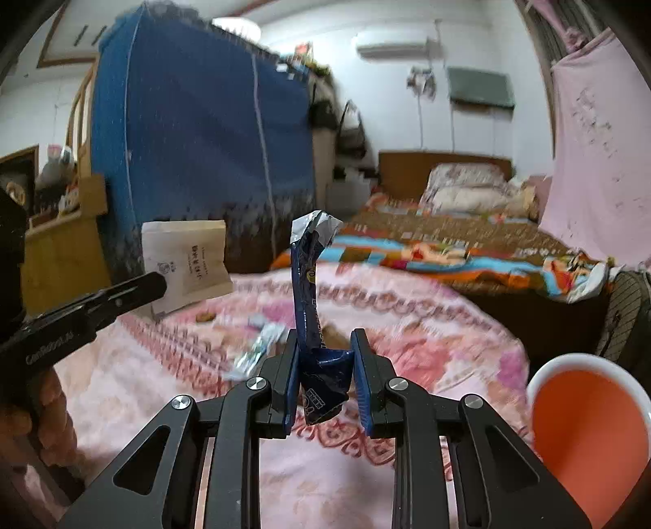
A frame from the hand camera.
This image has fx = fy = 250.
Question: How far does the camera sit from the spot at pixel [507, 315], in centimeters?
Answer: 52.8 cm

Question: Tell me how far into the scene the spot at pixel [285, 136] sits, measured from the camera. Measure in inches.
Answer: 54.6 in

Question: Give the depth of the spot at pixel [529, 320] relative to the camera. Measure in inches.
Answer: 19.7 in

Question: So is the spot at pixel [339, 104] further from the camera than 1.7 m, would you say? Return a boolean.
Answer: true

